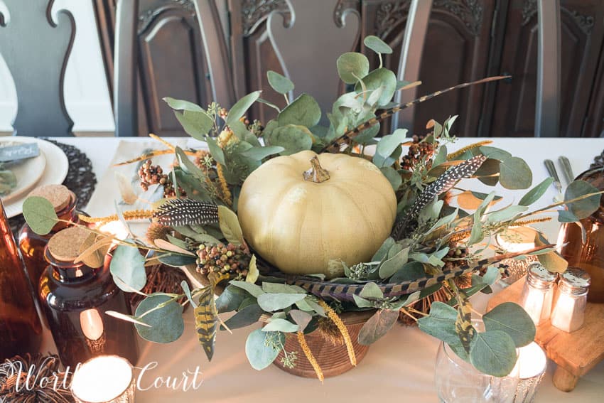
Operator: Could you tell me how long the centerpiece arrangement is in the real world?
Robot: Looks like 71.2 cm.
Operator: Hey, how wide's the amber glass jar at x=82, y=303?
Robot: My estimate is 9.9 cm.
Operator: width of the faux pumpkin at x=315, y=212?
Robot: The faux pumpkin at x=315, y=212: about 19.9 cm.
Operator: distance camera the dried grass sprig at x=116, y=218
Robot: Somewhere near 105.4 cm.
